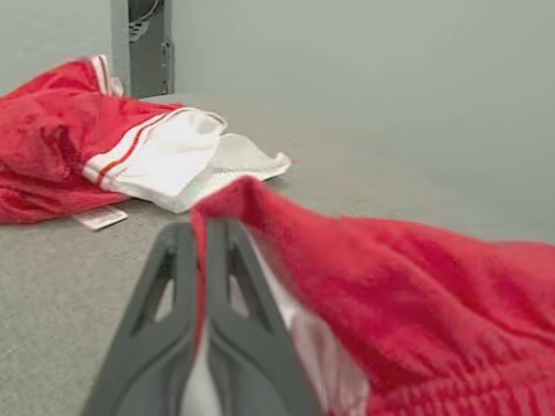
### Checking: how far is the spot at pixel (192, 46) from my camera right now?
around 112.8 cm

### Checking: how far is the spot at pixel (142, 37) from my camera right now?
around 120.5 cm

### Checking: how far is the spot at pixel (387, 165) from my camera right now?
around 51.2 cm

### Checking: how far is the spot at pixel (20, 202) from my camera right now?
around 37.8 cm

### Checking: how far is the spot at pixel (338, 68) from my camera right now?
around 89.1 cm

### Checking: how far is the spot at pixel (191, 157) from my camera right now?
around 41.6 cm

